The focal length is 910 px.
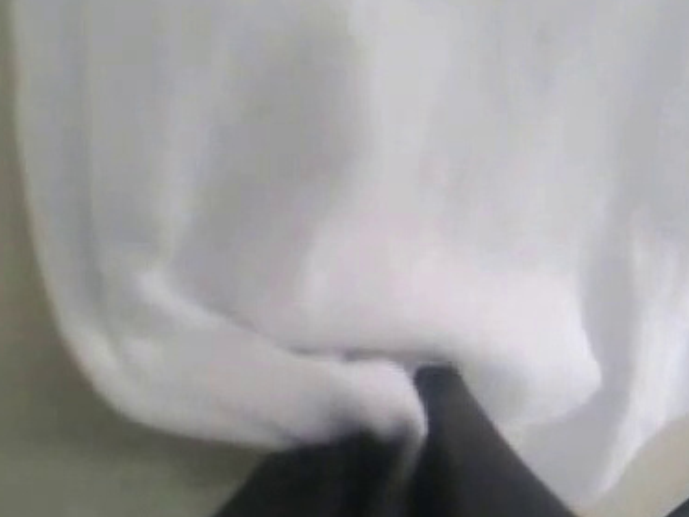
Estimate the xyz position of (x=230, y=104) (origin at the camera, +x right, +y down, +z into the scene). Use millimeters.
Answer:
(-11, -16, 93)

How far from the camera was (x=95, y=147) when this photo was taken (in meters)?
0.085

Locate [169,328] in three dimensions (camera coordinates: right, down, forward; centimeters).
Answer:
(-1.9, 0.8, 9.9)

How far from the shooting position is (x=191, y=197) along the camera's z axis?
9.5 cm

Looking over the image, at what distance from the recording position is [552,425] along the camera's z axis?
0.554 feet

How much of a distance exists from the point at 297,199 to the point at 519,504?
41mm

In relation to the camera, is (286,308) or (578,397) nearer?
(286,308)

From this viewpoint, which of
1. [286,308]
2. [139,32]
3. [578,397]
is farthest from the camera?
[578,397]

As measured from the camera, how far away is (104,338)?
95 millimetres

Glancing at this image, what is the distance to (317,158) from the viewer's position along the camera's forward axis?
0.102 meters

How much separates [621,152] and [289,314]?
0.216 ft

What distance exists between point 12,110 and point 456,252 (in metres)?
0.066

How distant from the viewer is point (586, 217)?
14.5 centimetres

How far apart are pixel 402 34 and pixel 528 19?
0.022m

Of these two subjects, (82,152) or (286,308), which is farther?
(286,308)

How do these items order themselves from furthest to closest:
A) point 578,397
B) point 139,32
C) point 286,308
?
point 578,397 > point 286,308 > point 139,32

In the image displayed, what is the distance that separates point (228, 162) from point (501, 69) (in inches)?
1.65

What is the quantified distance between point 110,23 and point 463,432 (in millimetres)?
57

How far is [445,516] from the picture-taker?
84 mm

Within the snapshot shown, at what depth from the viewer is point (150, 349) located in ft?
0.321

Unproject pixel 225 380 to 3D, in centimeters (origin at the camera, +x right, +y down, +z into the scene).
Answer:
(-1.4, 1.4, 10.5)

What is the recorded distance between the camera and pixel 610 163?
142 millimetres

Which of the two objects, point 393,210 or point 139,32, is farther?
point 393,210
